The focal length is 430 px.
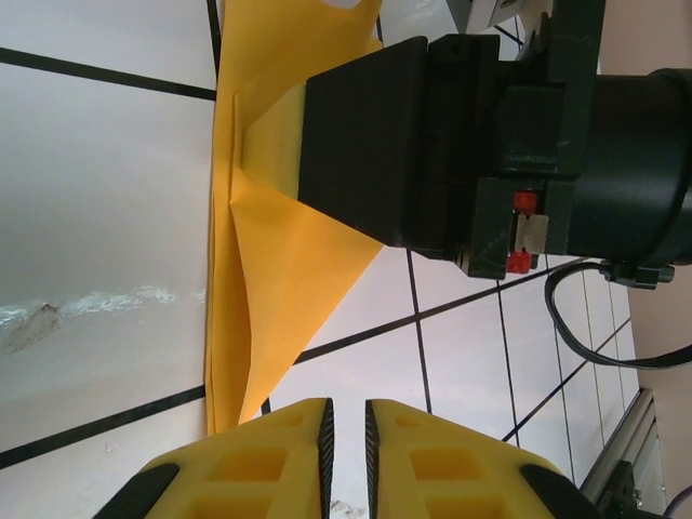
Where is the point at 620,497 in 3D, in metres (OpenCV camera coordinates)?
(0.285, 0.243, 0.437)

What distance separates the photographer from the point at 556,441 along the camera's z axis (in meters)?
0.35

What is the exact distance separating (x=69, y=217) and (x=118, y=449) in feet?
0.22

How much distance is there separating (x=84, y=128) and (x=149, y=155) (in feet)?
0.06

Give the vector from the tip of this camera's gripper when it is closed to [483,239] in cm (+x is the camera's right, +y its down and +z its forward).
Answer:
(3.1, -3.9, 0.7)

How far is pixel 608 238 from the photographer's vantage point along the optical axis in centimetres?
11.7

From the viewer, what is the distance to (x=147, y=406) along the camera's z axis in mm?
127

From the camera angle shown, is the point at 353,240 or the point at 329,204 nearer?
the point at 329,204

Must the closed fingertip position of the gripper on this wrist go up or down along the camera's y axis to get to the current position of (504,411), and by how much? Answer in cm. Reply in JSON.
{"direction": "down", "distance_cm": 6.8}

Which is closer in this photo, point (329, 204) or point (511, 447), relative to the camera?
point (511, 447)

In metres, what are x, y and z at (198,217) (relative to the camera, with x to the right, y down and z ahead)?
(-0.049, -0.015, 0.143)

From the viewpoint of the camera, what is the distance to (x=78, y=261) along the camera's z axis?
4.60 inches

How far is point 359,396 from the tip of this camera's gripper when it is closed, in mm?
101

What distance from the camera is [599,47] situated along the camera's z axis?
3.59 inches

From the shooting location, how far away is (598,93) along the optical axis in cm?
10.9

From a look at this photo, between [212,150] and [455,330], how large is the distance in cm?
17.3

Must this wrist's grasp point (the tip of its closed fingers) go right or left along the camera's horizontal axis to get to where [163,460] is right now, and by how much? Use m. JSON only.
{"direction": "left", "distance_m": 0.029}

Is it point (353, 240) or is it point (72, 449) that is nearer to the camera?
point (72, 449)

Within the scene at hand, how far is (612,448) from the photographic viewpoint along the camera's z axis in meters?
0.47

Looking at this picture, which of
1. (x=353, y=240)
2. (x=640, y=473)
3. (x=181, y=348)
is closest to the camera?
(x=181, y=348)

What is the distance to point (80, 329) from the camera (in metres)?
0.12

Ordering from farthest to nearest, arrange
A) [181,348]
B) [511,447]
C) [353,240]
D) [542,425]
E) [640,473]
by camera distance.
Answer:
1. [640,473]
2. [542,425]
3. [353,240]
4. [181,348]
5. [511,447]

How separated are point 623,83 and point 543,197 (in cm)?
4.4

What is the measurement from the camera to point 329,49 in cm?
19.4

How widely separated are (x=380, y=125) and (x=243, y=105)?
6.4cm

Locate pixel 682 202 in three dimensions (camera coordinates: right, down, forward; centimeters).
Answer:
(8.6, -1.5, 10.7)

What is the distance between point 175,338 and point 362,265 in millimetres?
89
